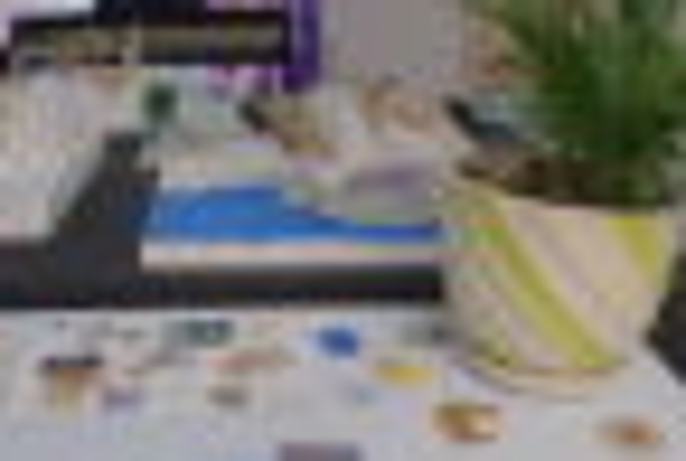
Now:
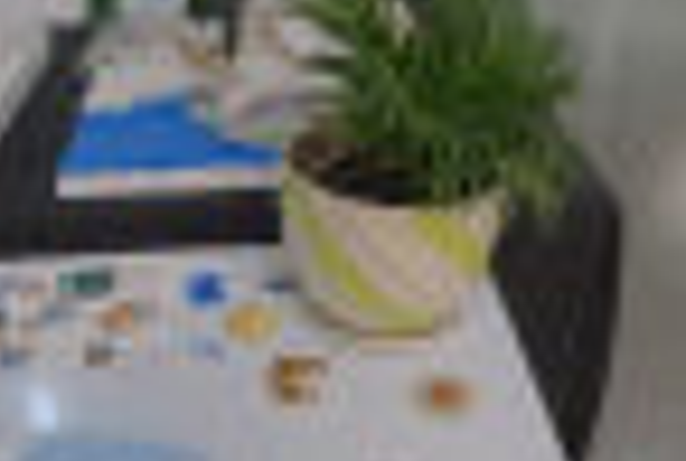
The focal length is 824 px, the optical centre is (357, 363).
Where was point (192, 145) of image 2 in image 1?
[287, 224]
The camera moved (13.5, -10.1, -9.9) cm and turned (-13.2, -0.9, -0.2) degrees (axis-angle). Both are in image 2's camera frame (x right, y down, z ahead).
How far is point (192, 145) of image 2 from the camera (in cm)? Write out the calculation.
Match in image 1: (287, 224)
Lens distortion: too large to triangulate
Estimated depth ≈ 96.4 cm
